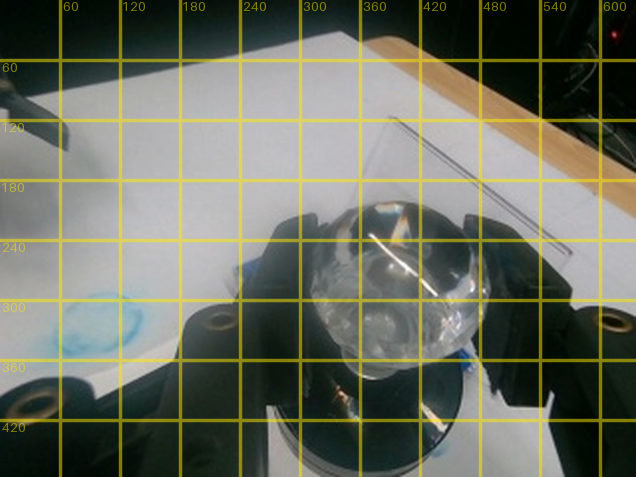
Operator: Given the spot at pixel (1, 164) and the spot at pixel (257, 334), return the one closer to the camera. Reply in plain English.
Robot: The spot at pixel (257, 334), I think.
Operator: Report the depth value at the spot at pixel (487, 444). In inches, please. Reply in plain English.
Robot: 8.7 inches.
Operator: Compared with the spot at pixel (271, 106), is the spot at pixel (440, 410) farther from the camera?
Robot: No
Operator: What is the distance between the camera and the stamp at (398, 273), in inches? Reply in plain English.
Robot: The camera is 3.1 inches from the stamp at (398, 273).
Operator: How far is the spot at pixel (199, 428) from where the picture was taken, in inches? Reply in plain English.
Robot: About 2.1 inches.
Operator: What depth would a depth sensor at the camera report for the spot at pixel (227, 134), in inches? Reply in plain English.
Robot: Maybe 16.3 inches.
